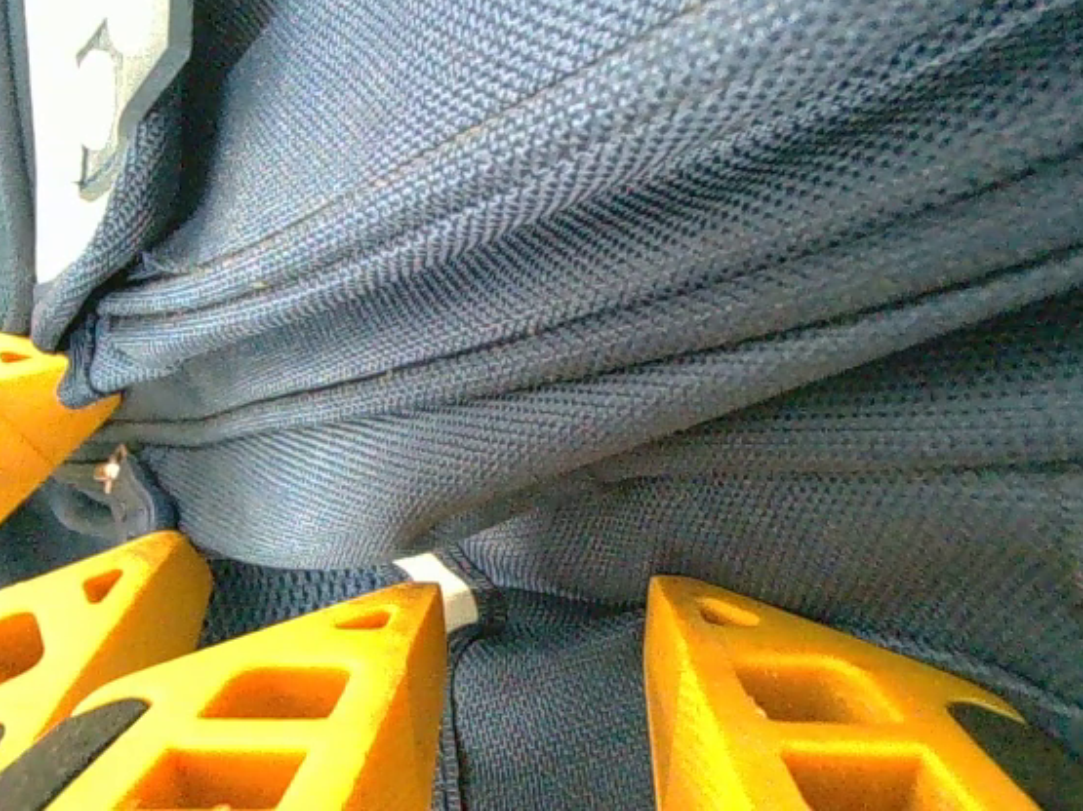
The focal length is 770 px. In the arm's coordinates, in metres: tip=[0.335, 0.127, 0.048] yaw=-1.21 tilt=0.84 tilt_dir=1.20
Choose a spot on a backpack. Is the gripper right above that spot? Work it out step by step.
Backpack: at (705, 168)
Spot straight below the gripper: (575, 624)
Gap right in the picture ~ 0.034 m
Gap up in the picture ~ 0.046 m
Picture right, in the arm's axes = (cos(yaw), sin(yaw)) = (cos(-1.21), sin(-1.21)) = (0.353, -0.936)
Picture up, in the arm's axes = (-sin(yaw), cos(yaw)) = (0.936, 0.353)
Move = gap right * picture right + gap up * picture up = 0.034 * (0.353, -0.936) + 0.046 * (0.936, 0.353) = (0.055, -0.016) m
New position = tip + move = (0.335, 0.127) + (0.055, -0.016) = (0.390, 0.111) m
Distance to move = sqrt(0.055**2 + (-0.016)**2) = 0.057 m
Lined up (within 0.02 m)? 0.057 >= 0.02, so no
